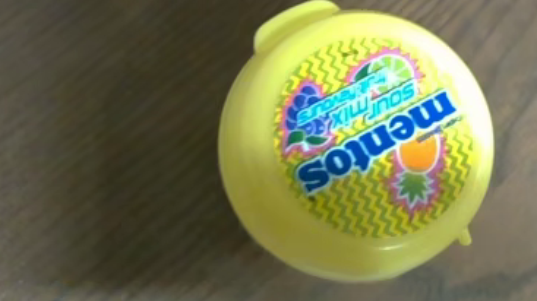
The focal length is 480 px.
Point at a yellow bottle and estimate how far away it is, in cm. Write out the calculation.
Location: (356, 138)
Endpoints: (225, 104), (487, 189)
Apparent span = sqrt((487 - 225)^2 + (189 - 104)^2) = 275 px
True span ≈ 5.4 cm
Distance = focal length * true span / apparent span = 480 * 5.4 / 275 = 9.4 cm
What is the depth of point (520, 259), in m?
0.184
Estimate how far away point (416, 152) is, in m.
0.088
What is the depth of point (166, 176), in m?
0.174
